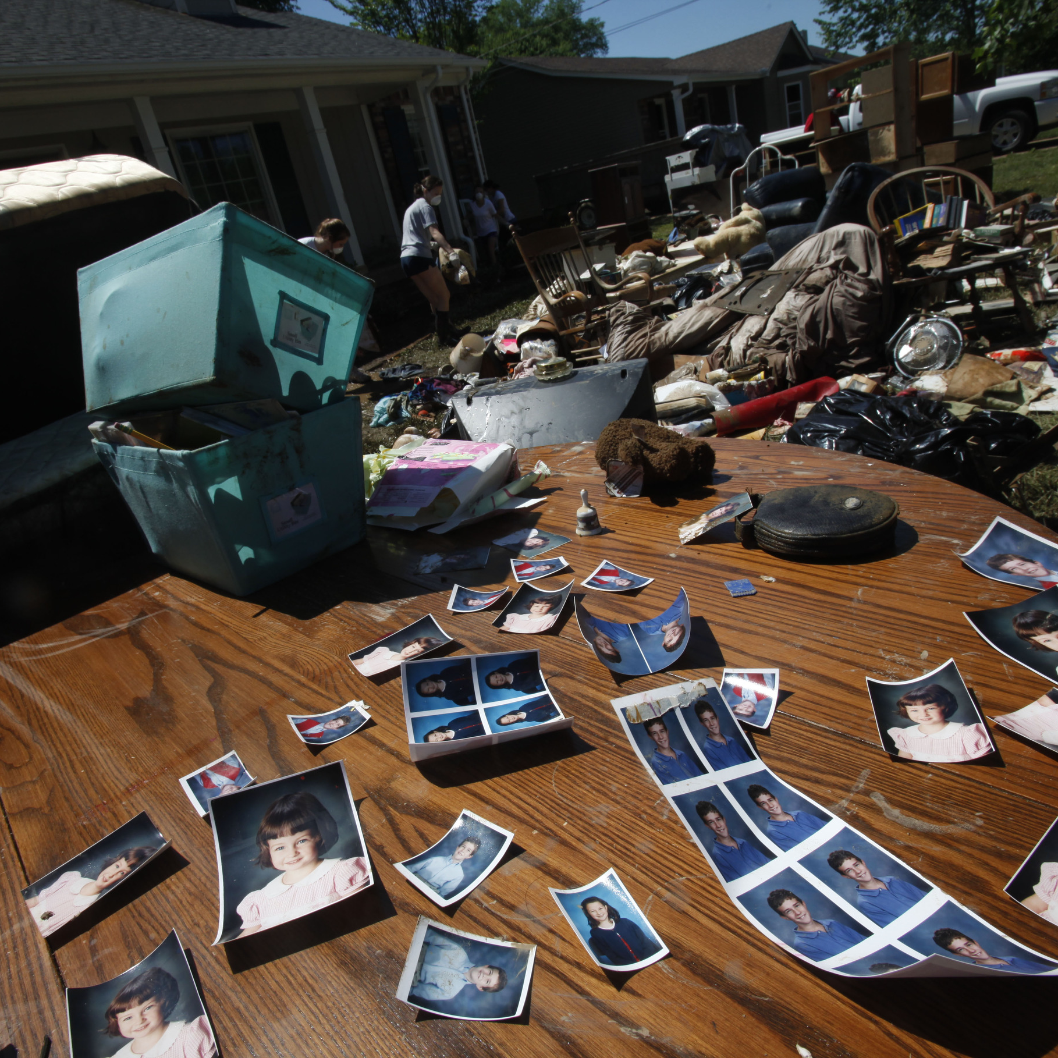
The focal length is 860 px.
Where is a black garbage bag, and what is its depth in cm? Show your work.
Position in the image: (913, 434)
Opposite edges: (796, 422), (1029, 440)
Size in the image = sqrt((1029 - 796)^2 + (440 - 422)^2) = 234 px
Physical size ≈ 65.0 cm
Distance = focal length * physical size / size in the image = 860 * 65.0 / 234 = 238.9 cm
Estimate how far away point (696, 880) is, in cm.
91.6
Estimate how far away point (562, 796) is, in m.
1.018
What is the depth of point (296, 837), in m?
0.999
